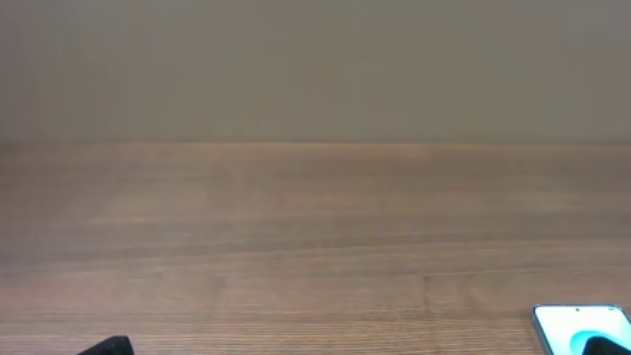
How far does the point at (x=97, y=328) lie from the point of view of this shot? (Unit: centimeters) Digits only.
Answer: 34
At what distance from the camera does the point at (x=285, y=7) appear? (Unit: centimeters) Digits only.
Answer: 57
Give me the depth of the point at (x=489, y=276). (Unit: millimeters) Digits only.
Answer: 373
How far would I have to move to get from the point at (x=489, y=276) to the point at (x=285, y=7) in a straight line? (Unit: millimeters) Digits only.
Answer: 394
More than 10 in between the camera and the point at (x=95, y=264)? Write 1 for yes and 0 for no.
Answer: 1
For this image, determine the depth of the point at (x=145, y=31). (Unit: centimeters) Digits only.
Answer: 59
